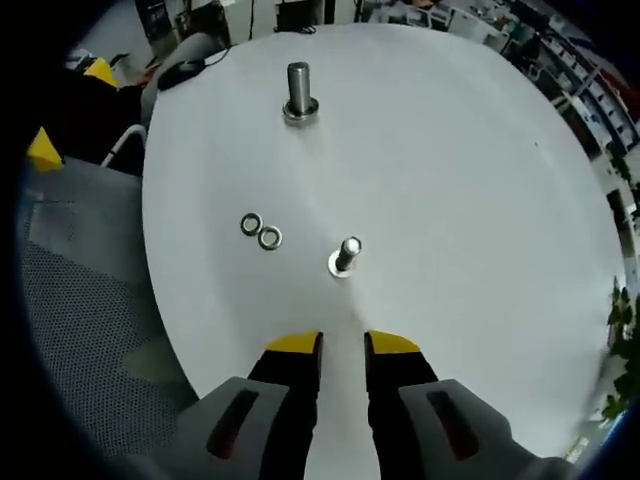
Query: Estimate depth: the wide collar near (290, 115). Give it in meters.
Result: The wide collar near (290, 115) sits about 0.179 meters away.
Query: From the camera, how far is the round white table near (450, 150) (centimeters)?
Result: 19.4 centimeters from the camera.
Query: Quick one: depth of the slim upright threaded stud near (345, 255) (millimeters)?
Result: Close to 106 millimeters.
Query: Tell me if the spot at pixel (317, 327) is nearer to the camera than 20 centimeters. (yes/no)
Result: yes
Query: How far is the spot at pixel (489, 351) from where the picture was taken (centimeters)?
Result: The camera is 13.7 centimeters from the spot at pixel (489, 351).
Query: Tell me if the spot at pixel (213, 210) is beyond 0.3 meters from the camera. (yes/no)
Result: no
